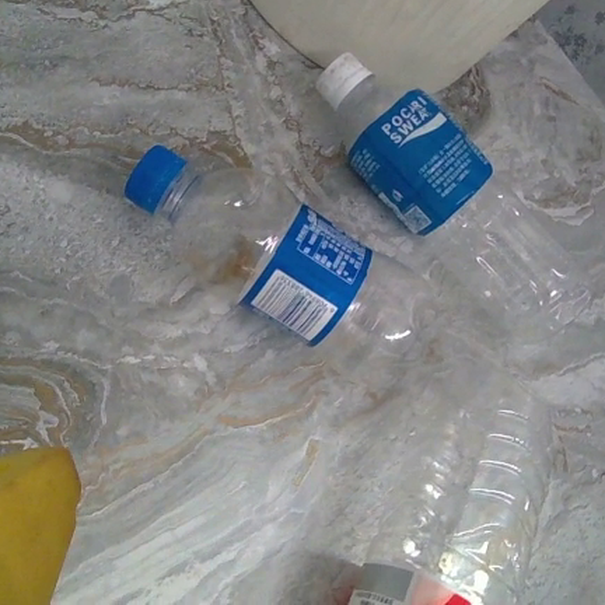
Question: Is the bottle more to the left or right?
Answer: right

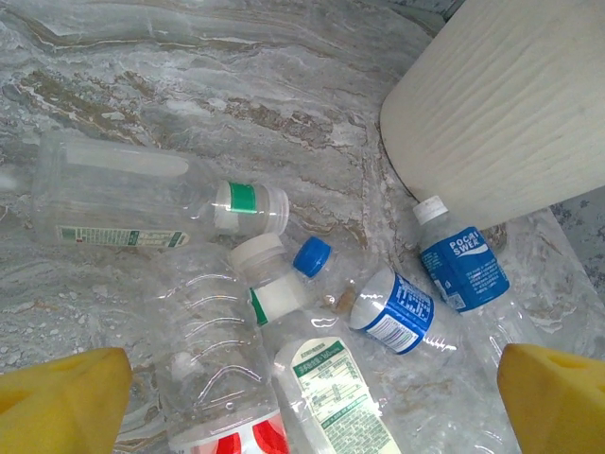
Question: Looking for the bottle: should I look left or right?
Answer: left

